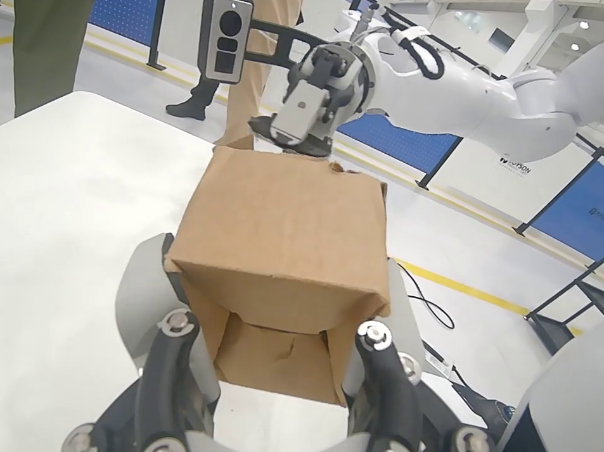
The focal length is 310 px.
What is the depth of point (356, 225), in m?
0.12
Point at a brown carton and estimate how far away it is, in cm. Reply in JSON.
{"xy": [279, 256], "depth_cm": 10.6}
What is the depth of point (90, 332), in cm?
24.7
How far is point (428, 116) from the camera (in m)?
0.33
